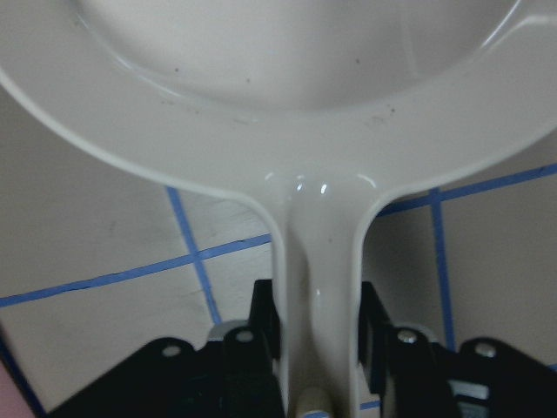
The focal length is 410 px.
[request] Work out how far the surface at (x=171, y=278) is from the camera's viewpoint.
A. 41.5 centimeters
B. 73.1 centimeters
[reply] A
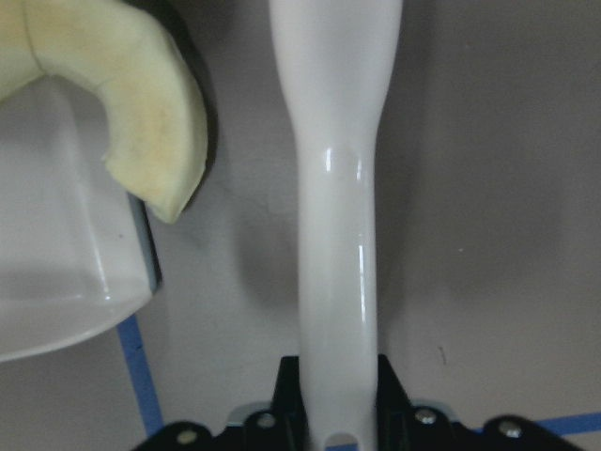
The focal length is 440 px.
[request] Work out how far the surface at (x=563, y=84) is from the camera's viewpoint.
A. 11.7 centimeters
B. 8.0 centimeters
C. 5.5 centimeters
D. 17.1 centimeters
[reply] D
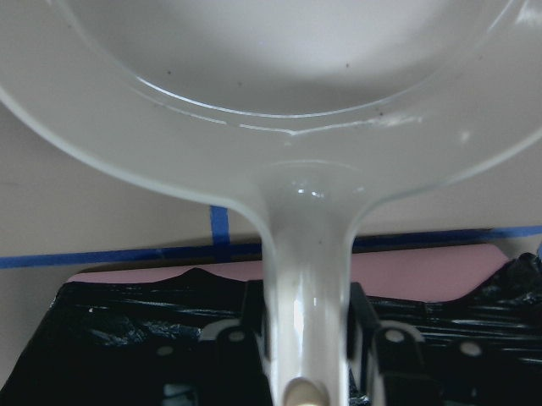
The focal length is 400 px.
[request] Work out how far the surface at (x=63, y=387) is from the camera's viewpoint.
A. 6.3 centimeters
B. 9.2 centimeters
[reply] B
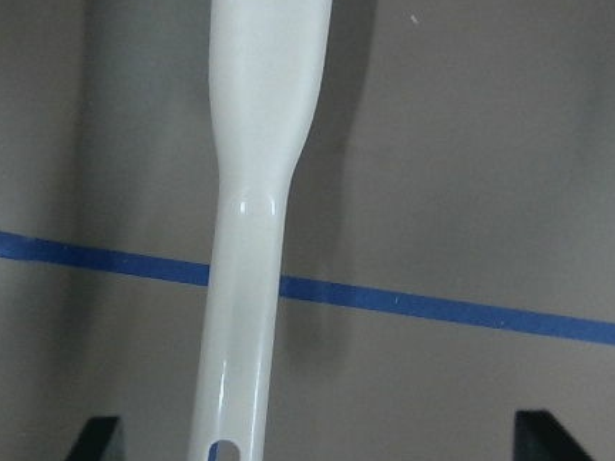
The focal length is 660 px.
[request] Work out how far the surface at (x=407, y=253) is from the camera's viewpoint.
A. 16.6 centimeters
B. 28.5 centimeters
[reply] B
